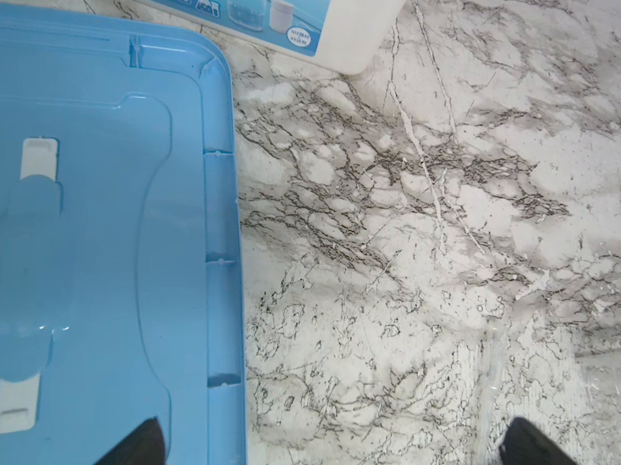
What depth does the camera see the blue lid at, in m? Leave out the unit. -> 0.211
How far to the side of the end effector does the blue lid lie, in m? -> 0.180 to the left
